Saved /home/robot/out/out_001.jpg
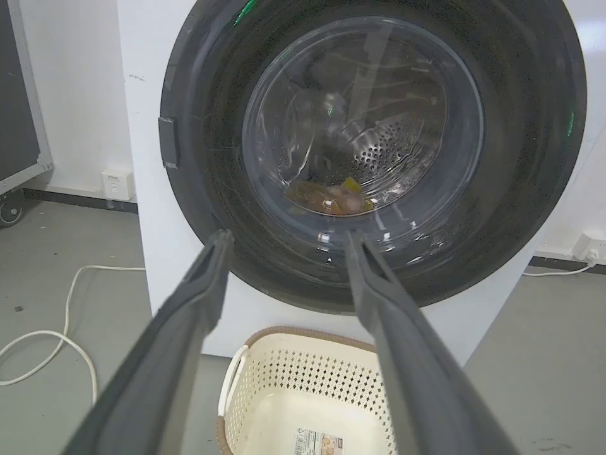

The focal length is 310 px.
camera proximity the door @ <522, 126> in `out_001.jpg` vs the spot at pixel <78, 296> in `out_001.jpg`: door @ <522, 126> in `out_001.jpg`
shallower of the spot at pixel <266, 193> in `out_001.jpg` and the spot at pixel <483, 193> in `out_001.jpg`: spot at pixel <483, 193> in `out_001.jpg`
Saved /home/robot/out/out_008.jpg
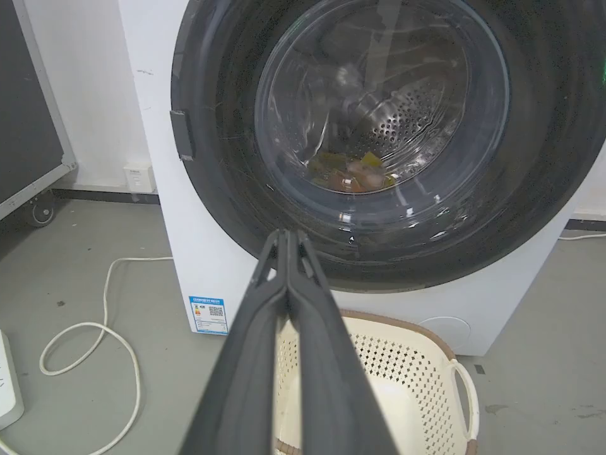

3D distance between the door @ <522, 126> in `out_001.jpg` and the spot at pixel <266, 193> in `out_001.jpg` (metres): 0.335
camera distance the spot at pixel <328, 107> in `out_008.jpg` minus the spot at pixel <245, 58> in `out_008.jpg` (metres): 0.070
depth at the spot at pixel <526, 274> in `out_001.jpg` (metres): 1.084
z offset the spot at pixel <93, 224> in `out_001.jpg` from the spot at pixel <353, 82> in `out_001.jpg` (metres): 0.631
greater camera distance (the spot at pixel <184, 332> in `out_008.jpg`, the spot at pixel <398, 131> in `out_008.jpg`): spot at pixel <184, 332> in `out_008.jpg`
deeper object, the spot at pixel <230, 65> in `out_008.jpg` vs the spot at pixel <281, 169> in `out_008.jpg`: spot at pixel <281, 169> in `out_008.jpg`
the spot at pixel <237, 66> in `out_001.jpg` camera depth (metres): 0.354
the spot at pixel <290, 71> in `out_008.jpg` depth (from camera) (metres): 0.382
